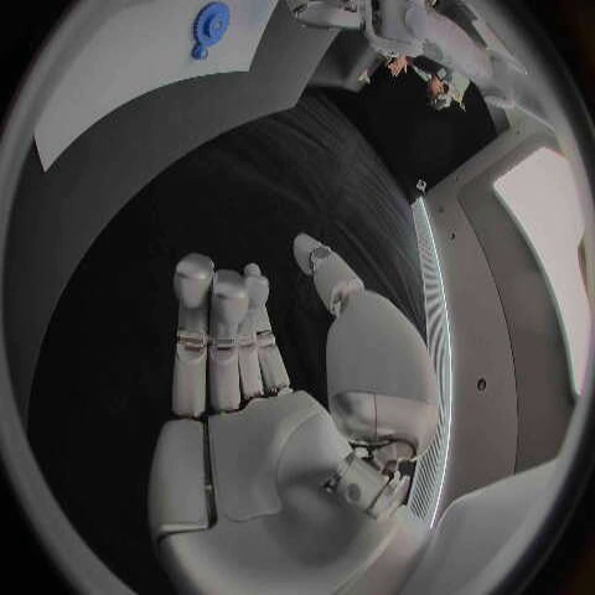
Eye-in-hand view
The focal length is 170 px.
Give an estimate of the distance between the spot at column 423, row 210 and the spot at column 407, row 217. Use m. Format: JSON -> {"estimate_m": 0.695}
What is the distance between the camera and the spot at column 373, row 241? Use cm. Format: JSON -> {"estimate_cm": 121.8}
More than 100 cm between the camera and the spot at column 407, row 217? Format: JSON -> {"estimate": true}
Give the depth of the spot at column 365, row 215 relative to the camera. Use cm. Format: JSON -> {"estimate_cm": 124.1}
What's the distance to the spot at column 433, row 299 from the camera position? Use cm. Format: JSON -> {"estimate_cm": 156.3}
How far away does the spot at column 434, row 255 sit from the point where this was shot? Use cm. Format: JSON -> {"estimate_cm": 178.9}
